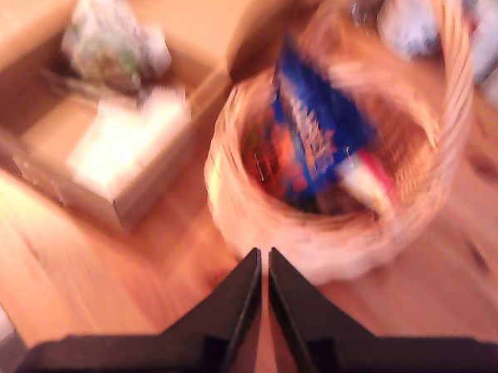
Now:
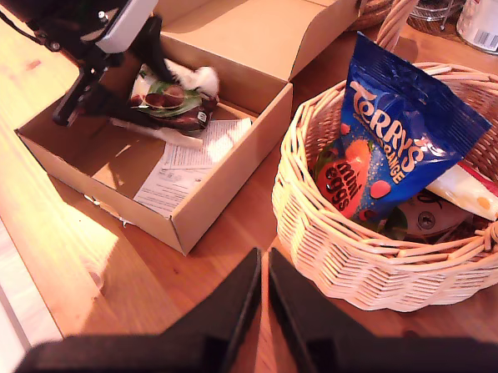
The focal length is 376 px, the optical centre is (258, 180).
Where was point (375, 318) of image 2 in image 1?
hidden
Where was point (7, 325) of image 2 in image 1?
out of view
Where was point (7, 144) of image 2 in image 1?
out of view
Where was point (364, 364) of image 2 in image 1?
on the gripper
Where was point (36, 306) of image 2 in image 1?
out of view
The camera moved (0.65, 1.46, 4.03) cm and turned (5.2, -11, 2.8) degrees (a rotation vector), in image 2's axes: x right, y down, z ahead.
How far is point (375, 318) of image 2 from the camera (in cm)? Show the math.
Match in image 1: hidden, so can't triangulate
Depth by eye ≈ 32.4 cm
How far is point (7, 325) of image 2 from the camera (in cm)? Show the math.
Match in image 1: out of view, so can't triangulate
Depth by eye ≈ 33.1 cm
